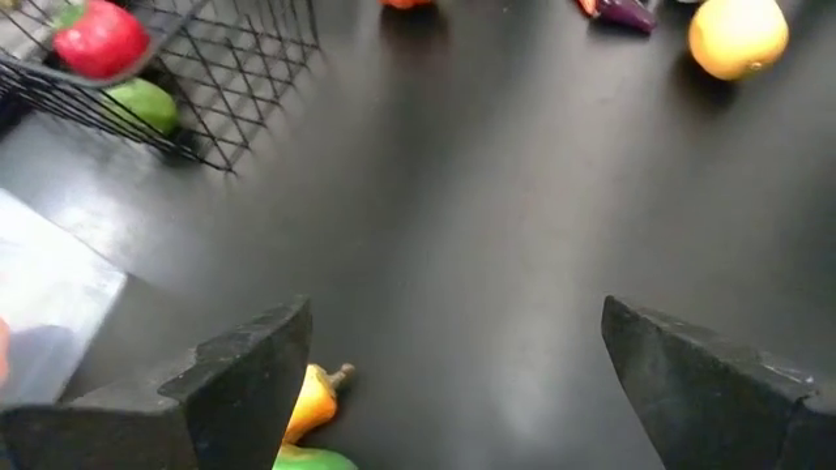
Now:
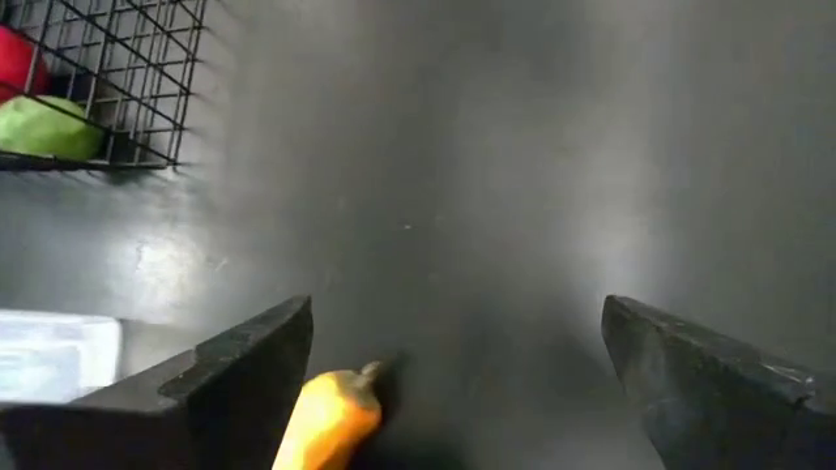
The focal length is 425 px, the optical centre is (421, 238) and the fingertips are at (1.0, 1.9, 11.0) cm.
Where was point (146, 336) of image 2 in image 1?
[144, 294]
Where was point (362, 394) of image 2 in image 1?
[330, 388]
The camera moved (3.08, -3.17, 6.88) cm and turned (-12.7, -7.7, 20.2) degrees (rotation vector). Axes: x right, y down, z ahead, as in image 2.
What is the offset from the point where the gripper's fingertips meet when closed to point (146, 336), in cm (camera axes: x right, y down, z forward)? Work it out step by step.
Same point in image 1: (144, 294)
Lens distortion: small
Without the rotation = (144, 294) rotated by (12.7, 7.7, -20.2) degrees = (241, 275)
Disparity in x = 241 − 146 = 95 px
Pixels from centre = 241 − 421 = -180 px
Depth = (focal length × move right − pixels from centre × move ahead) ÷ disparity = (425 × 3.08 − (-180) × 6.88) ÷ 95 = (1309 − (-1238.4)) ÷ 95 = 2547.4 ÷ 95 = 26.8 cm
Right of the camera ≈ -17.6 cm
Down from the camera ≈ 6.2 cm
From the fingertips = (right, down, depth) − fingertips = (-17.6, 6.2, 26.8) − (1.0, 1.9, 11.0) = (-18.6, 4.3, 15.8) cm
If I closed now, would that point be between the fingertips? no
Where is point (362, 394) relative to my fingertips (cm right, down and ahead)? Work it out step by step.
Same point in image 1: (330, 388)
Lens distortion: small
Without the rotation = (330, 388) rotated by (12.7, 7.7, -20.2) degrees = (428, 299)
Disparity in y = 299 − 394 = -95 px
Pixels from centre = 299 − 238 = 61 px
Depth = (focal length × move down − pixels from centre × move ahead) ÷ disparity = (425 × (-3.17) − 61 × 6.88) ÷ (-95) = (-1347.25 − 419.68) ÷ (-95) = -1766.93 ÷ (-95) = 18.6 cm
Right of the camera = (x − centre x) × depth ÷ focal length = (362 − 421) × 18.6 ÷ 425 = -2.6 cm
Down from the camera = (y − centre y) × depth ÷ focal length = (394 − 238) × 18.6 ÷ 425 = 6.8 cm
From the fingertips = (right, down, depth) − fingertips = (-2.6, 6.8, 18.6) − (1.0, 1.9, 11.0) = (-3.6, 4.9, 7.6) cm
If I closed now, would that point be between the fingertips? no
